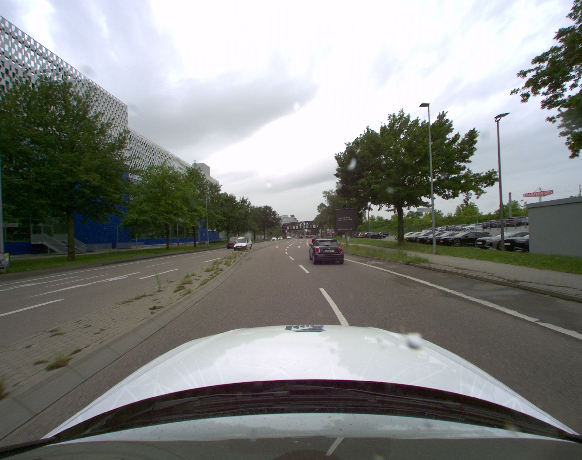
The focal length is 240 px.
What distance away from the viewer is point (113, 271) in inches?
587

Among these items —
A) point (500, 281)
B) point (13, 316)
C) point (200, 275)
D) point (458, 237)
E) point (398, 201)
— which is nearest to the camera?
point (13, 316)

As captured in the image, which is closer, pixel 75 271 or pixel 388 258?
pixel 388 258

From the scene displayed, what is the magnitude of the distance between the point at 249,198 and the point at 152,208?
1754 inches

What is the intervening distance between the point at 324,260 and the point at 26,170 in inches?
1021

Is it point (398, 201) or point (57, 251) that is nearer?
point (398, 201)

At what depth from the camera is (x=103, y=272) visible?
14751mm

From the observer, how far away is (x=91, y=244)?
42020 mm

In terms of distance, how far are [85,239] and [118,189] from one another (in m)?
24.1

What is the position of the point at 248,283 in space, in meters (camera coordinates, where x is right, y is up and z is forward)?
(-1.38, -1.76, 7.94)

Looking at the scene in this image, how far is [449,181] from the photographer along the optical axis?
66.6 feet

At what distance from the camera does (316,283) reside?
7.63 meters

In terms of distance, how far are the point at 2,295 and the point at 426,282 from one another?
14654mm

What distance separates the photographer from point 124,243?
4925 centimetres

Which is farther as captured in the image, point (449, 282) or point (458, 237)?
point (458, 237)

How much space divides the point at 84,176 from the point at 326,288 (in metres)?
22.7

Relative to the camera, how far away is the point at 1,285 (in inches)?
480

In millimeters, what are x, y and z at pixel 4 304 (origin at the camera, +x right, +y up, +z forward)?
(-8294, -2127, 7293)

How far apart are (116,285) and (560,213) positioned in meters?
19.8

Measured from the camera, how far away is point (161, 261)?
20.6 meters

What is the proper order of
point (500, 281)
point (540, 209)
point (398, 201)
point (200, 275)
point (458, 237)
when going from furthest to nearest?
point (398, 201) → point (458, 237) → point (540, 209) → point (200, 275) → point (500, 281)

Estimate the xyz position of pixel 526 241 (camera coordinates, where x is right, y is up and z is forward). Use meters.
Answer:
(13.92, -0.67, 13.44)

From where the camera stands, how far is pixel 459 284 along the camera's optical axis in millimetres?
7067
